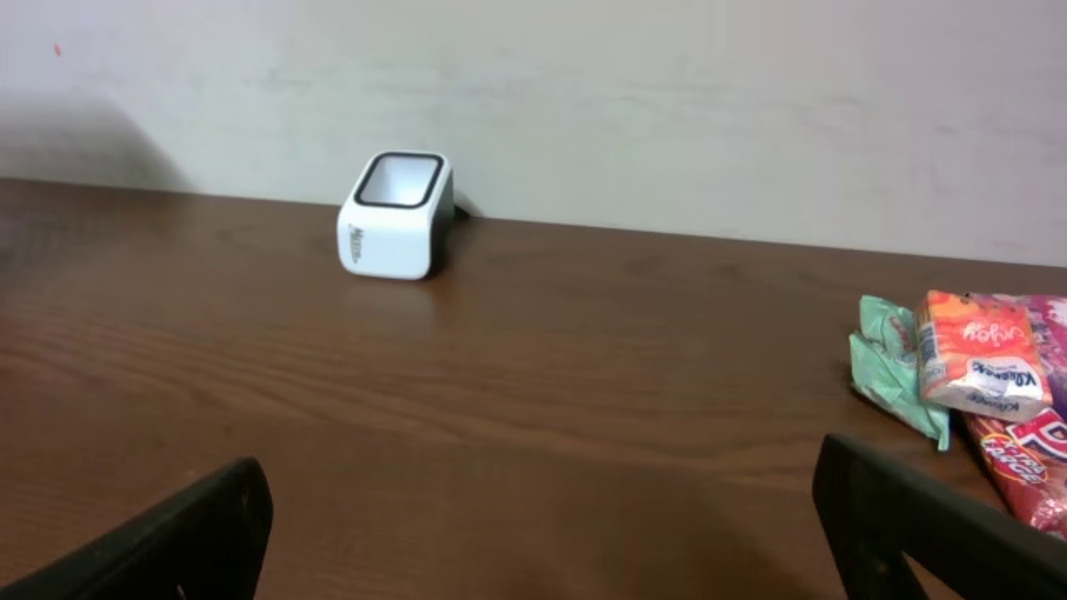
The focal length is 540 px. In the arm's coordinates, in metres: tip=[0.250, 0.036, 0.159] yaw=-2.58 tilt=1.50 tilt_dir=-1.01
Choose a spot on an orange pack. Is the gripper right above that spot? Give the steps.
Orange pack: at (979, 360)
Where the gripper would land: below the picture
Error right in the picture ≈ 0.263 m
Error up in the picture ≈ 0.193 m
Picture right, in the arm's axes = (cos(yaw), sin(yaw)) = (cos(-2.58), sin(-2.58)) = (-0.846, -0.533)
Picture up, in the arm's axes = (-sin(yaw), cos(yaw)) = (0.533, -0.846)
Move = error right × picture right + error up × picture up = 0.263 × (-0.846, -0.533) + 0.193 × (0.533, -0.846) = (-0.120, -0.303) m
Goal = tip + move = (0.250, 0.036) + (-0.120, -0.303) = (0.130, -0.267) m
Distance to move = √((-0.120)² + (-0.303)²) = 0.326 m
Lined up (within 0.02 m)? 0.326 ≥ 0.02, so no
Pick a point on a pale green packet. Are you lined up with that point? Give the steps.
Pale green packet: at (884, 342)
Where the gripper would land: below the picture
Error right in the picture ≈ 0.248 m
Error up in the picture ≈ 0.250 m
Picture right, in the arm's axes = (cos(yaw), sin(yaw)) = (cos(-2.58), sin(-2.58)) = (-0.846, -0.533)
Picture up, in the arm's axes = (-sin(yaw), cos(yaw)) = (0.533, -0.846)
Move = error right × picture right + error up × picture up = 0.248 × (-0.846, -0.533) + 0.250 × (0.533, -0.846) = (-0.077, -0.344) m
Goal = tip + move = (0.250, 0.036) + (-0.077, -0.344) = (0.173, -0.308) m
Distance to move = √((-0.077)² + (-0.344)²) = 0.353 m
Lined up (within 0.02 m)? 0.353 ≥ 0.02, so no
